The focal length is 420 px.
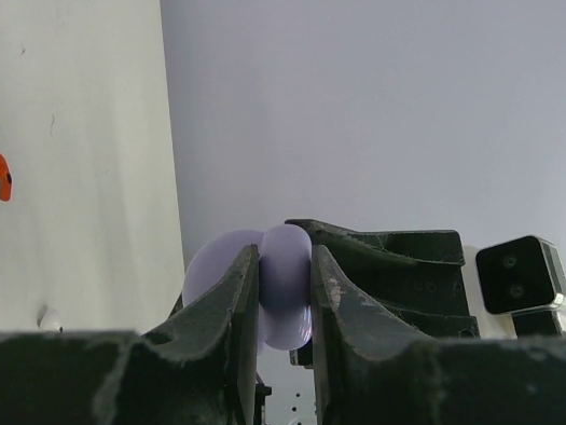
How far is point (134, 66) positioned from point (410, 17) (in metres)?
0.47

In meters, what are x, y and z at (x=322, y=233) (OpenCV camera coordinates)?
(0.017, 0.009, 0.184)

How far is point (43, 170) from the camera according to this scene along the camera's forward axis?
32.2 centimetres

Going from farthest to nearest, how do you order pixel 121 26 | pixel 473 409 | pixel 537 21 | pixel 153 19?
pixel 537 21, pixel 153 19, pixel 121 26, pixel 473 409

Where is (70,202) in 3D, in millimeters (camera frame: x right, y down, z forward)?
(-181, -9, 361)

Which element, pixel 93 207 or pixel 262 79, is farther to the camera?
pixel 262 79

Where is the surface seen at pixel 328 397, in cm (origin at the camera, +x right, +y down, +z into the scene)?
(0.7, 3.0, 6.9)

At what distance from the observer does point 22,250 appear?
11.54 inches

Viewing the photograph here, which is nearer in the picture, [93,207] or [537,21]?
[93,207]

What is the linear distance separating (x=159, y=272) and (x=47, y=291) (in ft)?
0.95

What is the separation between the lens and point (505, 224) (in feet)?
2.63

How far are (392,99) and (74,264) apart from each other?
58.4 cm

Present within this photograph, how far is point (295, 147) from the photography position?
76.4cm

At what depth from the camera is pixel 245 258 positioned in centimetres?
12.7

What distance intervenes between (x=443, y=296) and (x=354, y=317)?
159 millimetres

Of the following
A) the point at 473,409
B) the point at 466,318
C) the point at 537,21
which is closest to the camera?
the point at 473,409

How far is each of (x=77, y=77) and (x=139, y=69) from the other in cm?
18.0

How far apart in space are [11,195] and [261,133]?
514 mm

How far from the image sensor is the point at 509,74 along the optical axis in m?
0.73

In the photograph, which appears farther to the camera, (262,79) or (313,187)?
(313,187)

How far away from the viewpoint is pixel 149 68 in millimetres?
585

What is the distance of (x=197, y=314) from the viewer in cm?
8.7

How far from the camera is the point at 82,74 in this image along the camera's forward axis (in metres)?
0.39
